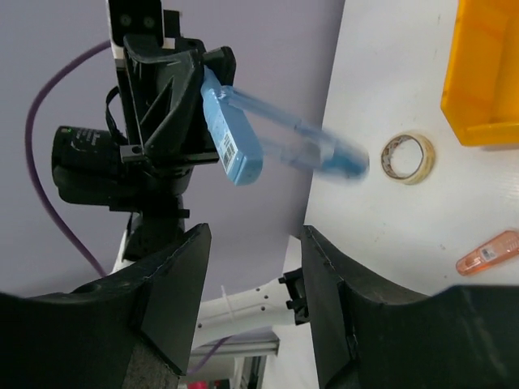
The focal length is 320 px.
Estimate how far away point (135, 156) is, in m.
0.21
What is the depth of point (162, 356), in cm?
8.7
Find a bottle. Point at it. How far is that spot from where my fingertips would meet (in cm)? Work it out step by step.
Where the fingertips would meet: at (253, 233), depth ≈ 14.9 cm
Bottle: at (499, 249), depth ≈ 36.5 cm
Forward = object depth − fingertip depth = 36.5 − 14.9 = 21.6 cm
Right of the fingertips ≈ 27.7 cm
Down from the fingertips ≈ 4.7 cm
Distance = √(forward² + right² + down²) = √(21.6² + 27.7² + 4.7²) = 35.4 cm
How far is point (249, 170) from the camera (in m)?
0.13
